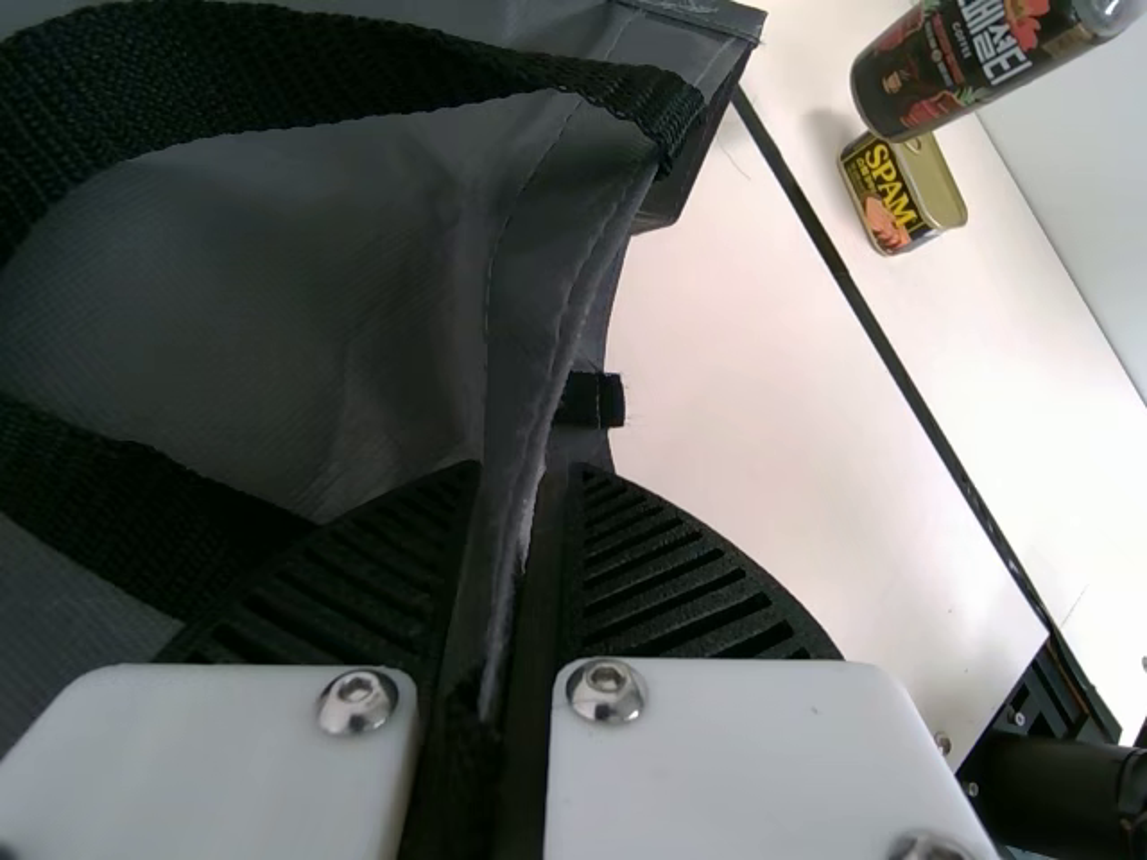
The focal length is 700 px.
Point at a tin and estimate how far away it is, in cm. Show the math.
Position in the image: (902, 187)
Edges: (855, 206), (946, 165)
Size in the image = sqrt((946 - 855)**2 + (206 - 165)**2) = 100 px
True size ~ 6.6 cm
Depth = focal length * true size / size in the image = 700 * 6.6 / 100 = 46.2 cm
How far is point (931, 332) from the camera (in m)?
0.502
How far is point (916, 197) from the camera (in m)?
0.458
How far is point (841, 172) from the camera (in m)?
0.494
